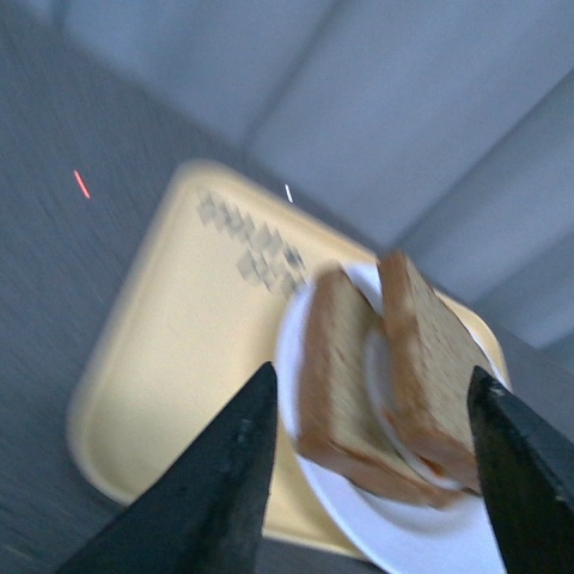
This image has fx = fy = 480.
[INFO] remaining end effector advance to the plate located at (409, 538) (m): 0.082
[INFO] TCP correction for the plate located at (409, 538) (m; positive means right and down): [+0.037, +0.184]
